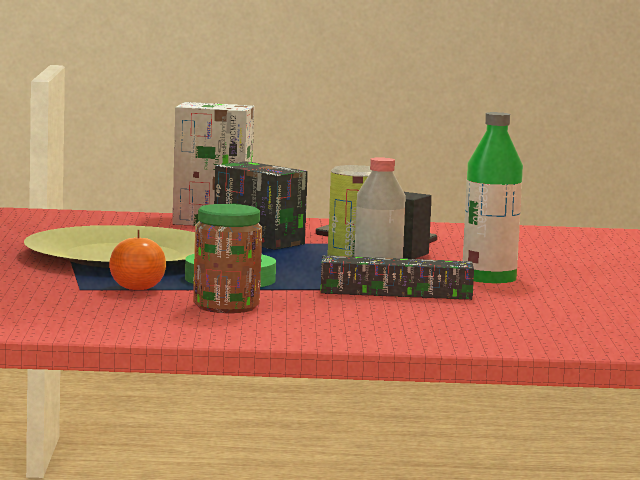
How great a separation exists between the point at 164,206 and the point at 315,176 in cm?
46.6

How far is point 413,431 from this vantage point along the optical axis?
14.677 feet

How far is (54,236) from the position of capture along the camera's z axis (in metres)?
2.622

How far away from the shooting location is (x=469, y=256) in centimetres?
251.5

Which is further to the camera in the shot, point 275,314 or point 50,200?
point 50,200

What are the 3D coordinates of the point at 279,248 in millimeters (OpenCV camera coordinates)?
(-53, 11, 2668)

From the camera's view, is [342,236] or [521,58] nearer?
[342,236]

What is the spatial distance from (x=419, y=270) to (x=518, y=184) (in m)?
0.194

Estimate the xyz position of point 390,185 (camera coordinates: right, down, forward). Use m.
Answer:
(0.086, -0.066, 2.491)

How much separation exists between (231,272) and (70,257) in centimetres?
33.4

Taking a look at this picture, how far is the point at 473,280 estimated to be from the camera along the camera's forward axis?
239.5cm

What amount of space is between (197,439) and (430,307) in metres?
2.059

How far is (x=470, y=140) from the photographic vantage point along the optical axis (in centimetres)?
583.8

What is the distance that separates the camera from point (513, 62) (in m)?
5.870

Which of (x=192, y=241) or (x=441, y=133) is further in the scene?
(x=441, y=133)

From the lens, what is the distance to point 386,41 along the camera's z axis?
5.627m

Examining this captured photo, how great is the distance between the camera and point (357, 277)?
2.397 m
